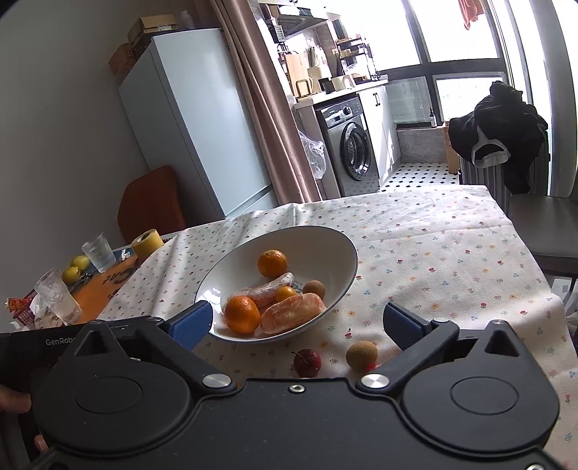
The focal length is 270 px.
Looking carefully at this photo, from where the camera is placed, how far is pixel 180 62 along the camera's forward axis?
0.84 meters

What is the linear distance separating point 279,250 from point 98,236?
0.59 metres

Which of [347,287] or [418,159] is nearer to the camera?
[347,287]

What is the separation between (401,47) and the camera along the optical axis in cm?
199.4

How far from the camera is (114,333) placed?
74 mm

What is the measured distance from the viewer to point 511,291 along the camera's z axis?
207 mm

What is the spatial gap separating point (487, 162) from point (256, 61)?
1109mm

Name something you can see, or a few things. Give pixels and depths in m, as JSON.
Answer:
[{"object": "worktop", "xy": [451, 253], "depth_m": 0.288}, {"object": "red fruit", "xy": [307, 362], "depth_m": 0.216}]

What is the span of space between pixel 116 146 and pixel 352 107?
1.58m

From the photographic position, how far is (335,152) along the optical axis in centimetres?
165.5

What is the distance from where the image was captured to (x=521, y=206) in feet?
2.48

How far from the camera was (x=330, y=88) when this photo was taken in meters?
1.74

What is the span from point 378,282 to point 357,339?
0.08 m

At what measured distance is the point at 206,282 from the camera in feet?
1.12

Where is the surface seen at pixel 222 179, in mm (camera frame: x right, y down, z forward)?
(-311, -247, 1086)

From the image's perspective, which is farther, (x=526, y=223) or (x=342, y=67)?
(x=342, y=67)

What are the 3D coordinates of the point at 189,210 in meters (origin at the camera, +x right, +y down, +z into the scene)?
(-0.508, -0.133, 1.211)

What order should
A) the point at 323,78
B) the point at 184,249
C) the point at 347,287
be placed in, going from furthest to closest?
the point at 323,78
the point at 184,249
the point at 347,287
